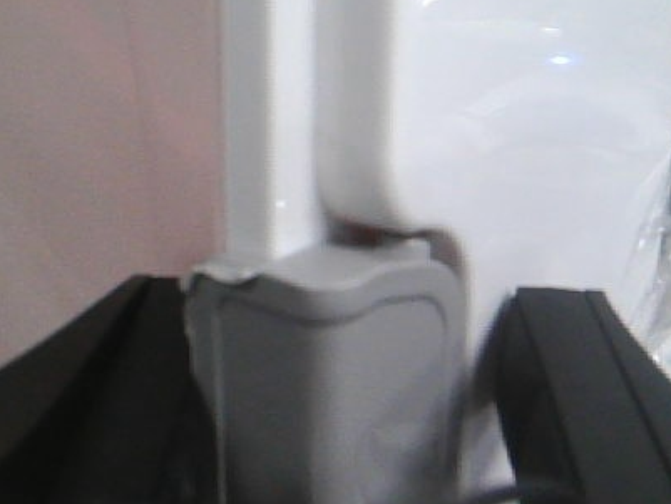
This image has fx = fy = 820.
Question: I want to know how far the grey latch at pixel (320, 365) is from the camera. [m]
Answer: around 0.087 meters

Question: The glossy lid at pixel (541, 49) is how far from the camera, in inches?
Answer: around 4.3 inches

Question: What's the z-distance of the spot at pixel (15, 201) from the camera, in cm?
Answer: around 14.5 centimeters

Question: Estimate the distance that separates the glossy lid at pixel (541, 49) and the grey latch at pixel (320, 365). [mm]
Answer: around 54 millimeters

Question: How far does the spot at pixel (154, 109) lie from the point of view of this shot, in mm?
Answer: around 101 millimeters

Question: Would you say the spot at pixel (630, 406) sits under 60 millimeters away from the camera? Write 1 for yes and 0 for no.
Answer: 0

